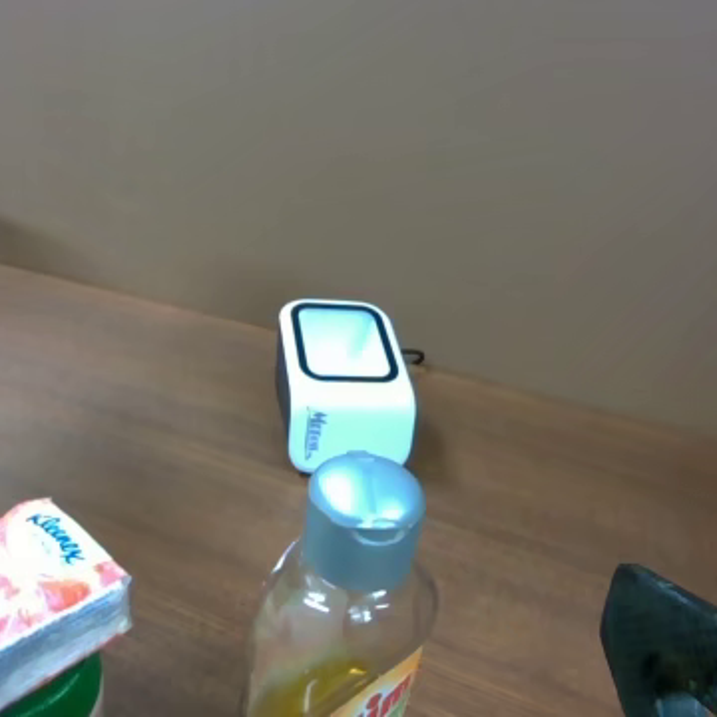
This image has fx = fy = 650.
For which would a laser rangefinder at the camera measure a longer light flight time: the white box-shaped barcode scanner or the red-and-white packet near [52, 580]?
(a) the red-and-white packet
(b) the white box-shaped barcode scanner
Answer:
b
In the camera's image, would moving the white box-shaped barcode scanner straight to the left head it toward the red-and-white packet near [52, 580]?
(a) yes
(b) no
Answer:
a
Towing the white box-shaped barcode scanner and the silver cap near [367, 504] away from the lens together, is the white box-shaped barcode scanner the trailing one?
(a) no
(b) yes
Answer:
a
Is the strip of image to the left of the red-and-white packet near [52, 580] wider than the strip to its right?
(a) yes
(b) no
Answer:
b
If the image were displayed upside down on a monitor, which of the white box-shaped barcode scanner or the silver cap near [367, 504] would a viewer see further up the screen?
(a) the silver cap
(b) the white box-shaped barcode scanner
Answer:
a
